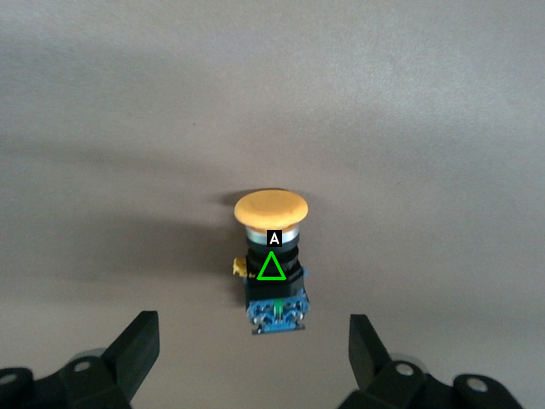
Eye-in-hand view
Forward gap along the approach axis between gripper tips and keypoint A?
Roughly 13 mm.
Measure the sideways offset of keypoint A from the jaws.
Right 8 mm.
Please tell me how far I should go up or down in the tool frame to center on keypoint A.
Up 31 mm.
